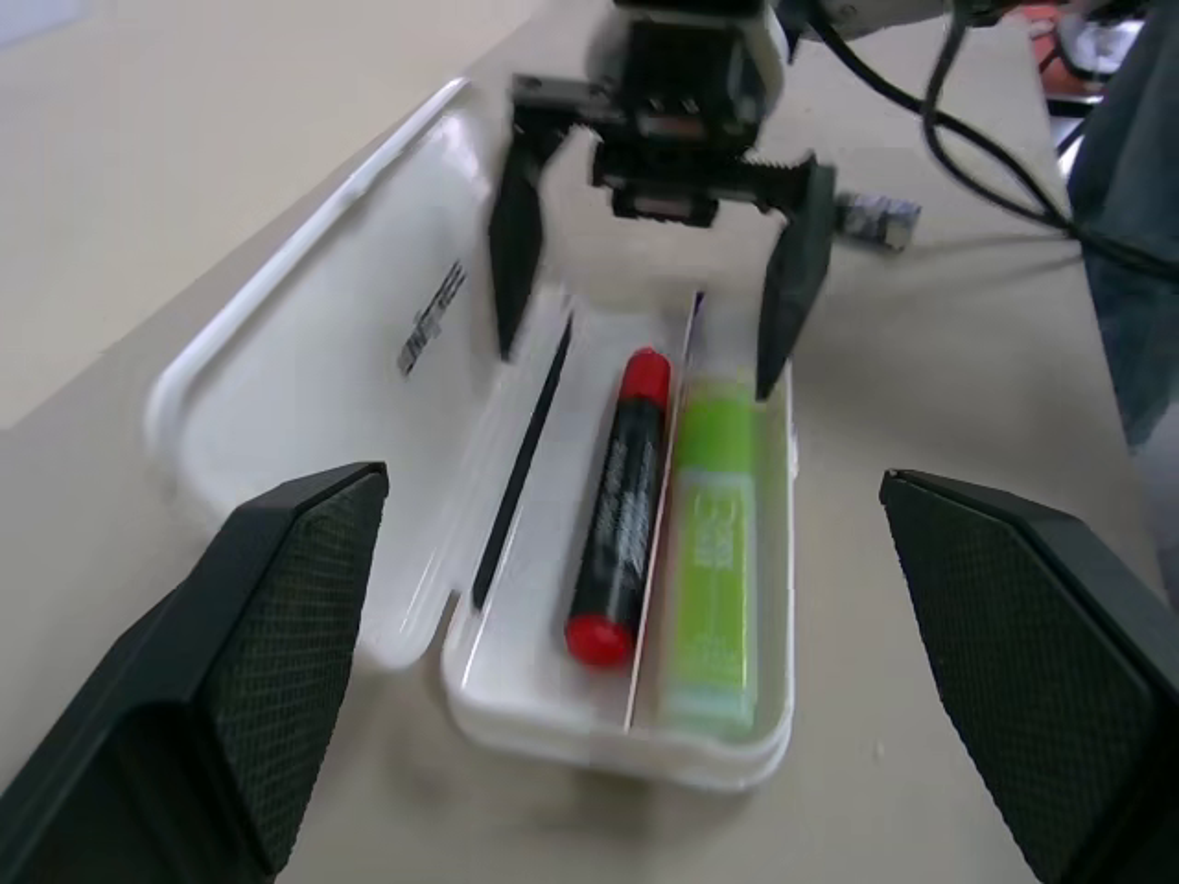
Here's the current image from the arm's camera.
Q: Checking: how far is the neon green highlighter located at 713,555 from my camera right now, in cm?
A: 21.0 cm
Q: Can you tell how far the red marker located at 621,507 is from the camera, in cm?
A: 21.9 cm
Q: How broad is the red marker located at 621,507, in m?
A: 0.020 m
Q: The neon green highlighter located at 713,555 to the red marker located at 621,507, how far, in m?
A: 0.031 m
